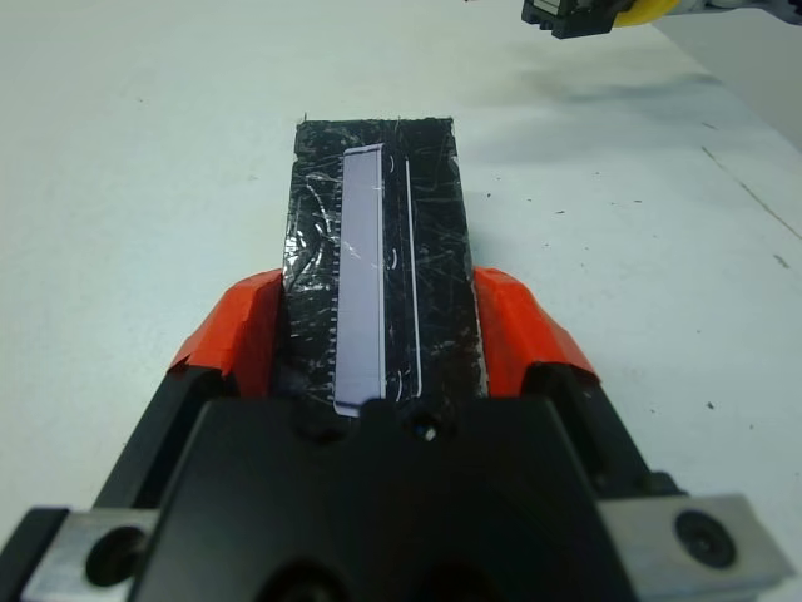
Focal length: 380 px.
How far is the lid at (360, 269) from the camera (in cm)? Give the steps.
Actual span ≈ 5.9 cm
Endpoints: (283, 270), (471, 268)
Span in pixels = √((471 - 283)² + (270 - 268)²) = 188 px
Distance = focal length × actual span / span in pixels = 380 × 5.9 / 188 = 11.9 cm
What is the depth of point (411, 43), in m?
0.257
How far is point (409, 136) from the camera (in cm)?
13.9
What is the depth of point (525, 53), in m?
0.249
